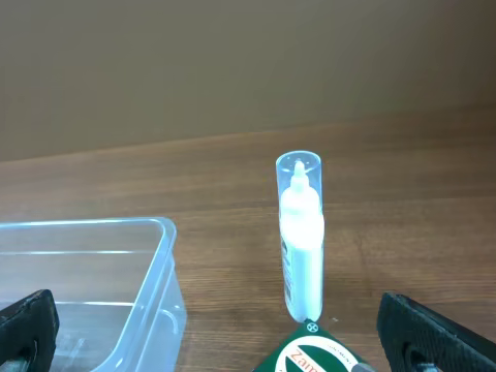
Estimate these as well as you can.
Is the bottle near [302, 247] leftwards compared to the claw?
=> no
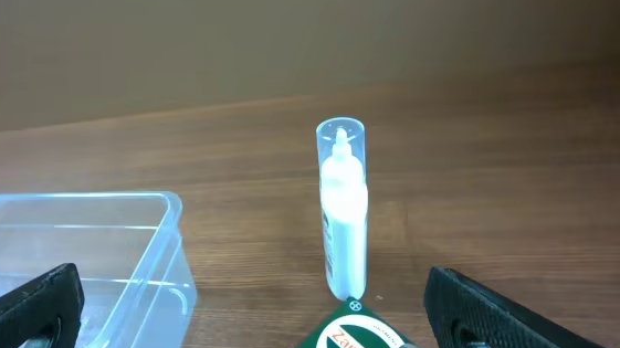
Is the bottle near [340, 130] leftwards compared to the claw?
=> no
